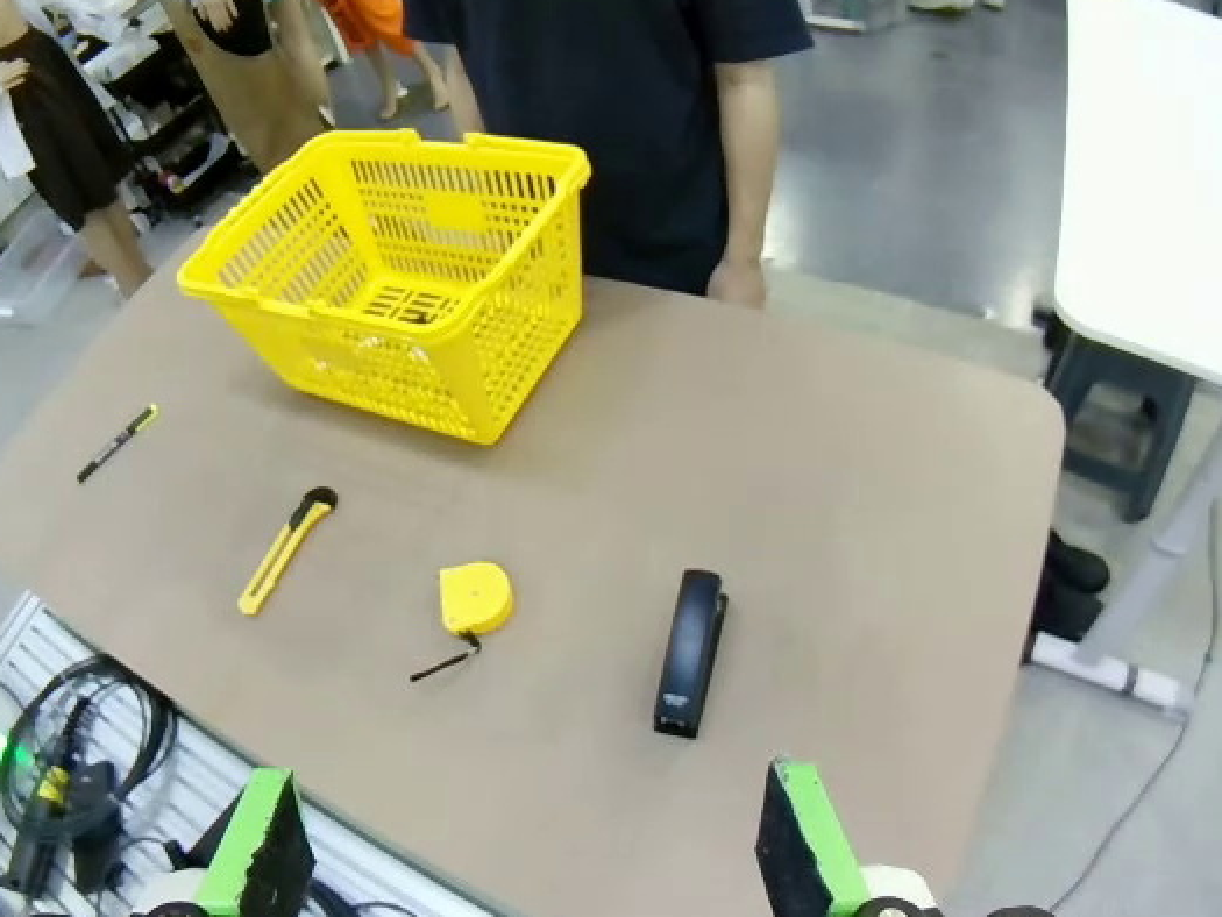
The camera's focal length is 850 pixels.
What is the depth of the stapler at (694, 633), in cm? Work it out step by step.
Physical size ~ 11.8 cm
Opposite edges: (673, 733), (708, 572)
Size in the image = sqrt((708 - 673)**2 + (733 - 572)**2) = 165 px
Distance = focal length * physical size / size in the image = 850 * 11.8 / 165 = 60.8 cm
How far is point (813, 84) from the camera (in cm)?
263.8
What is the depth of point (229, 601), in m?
0.77
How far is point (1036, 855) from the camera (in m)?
1.22
